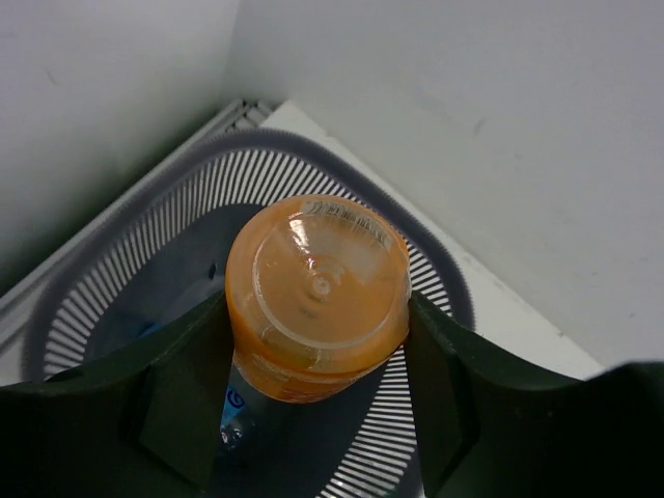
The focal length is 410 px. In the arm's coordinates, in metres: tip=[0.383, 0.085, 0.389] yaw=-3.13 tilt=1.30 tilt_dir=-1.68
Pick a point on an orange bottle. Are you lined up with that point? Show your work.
Orange bottle: at (319, 280)
Going straight down, the gripper lands at: (318, 299)
Error right in the picture ≈ -0.009 m
Error up in the picture ≈ -0.001 m
Picture right, in the arm's axes = (cos(yaw), sin(yaw)) = (cos(-3.13), sin(-3.13)) = (-1.000, -0.012)
Picture up, in the arm's axes = (-sin(yaw), cos(yaw)) = (0.012, -1.000)
Move = error right × picture right + error up × picture up = -0.009 × (-1.000, -0.012) + (-0.001) × (0.012, -1.000) = (0.009, 0.001) m
Goal = tip + move = (0.383, 0.085) + (0.009, 0.001) = (0.392, 0.086) m
Length of the move = √(0.009² + 0.001²) = 0.009 m
Lined up (within 0.02 m)? 0.009 < 0.02, so yes
